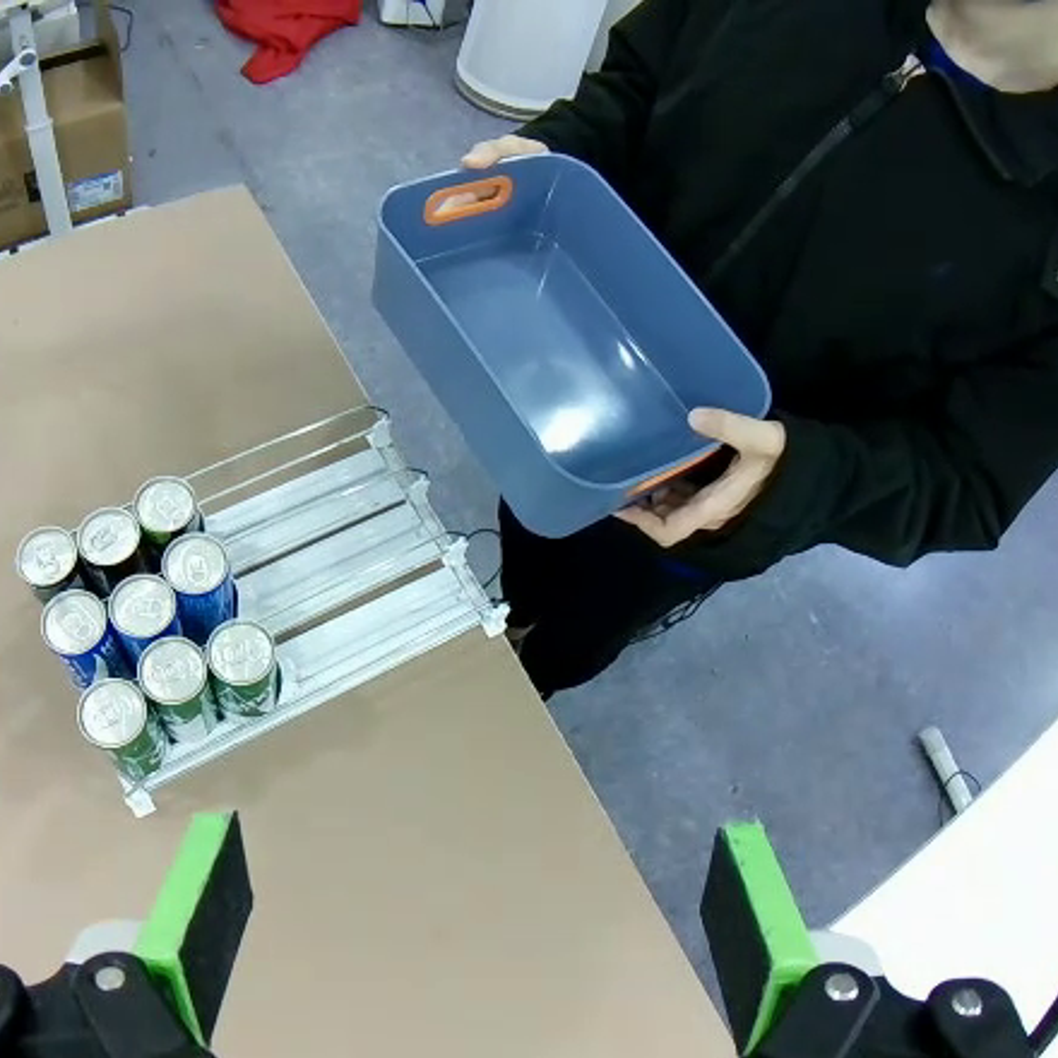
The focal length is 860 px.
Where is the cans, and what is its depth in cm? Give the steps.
Pixel: (140, 631)
Endpoints: (116, 638), (172, 591)
Apparent size = sqrt((172 - 116)^2 + (638 - 591)^2) = 73 px
Physical size: about 5.5 cm
Depth = focal length * physical size / apparent size = 860 * 5.5 / 73 = 64.8 cm
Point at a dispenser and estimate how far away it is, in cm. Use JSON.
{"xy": [340, 542], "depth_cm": 81.9}
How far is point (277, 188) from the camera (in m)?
2.136
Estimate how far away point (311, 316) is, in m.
0.920
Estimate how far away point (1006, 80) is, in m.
0.436
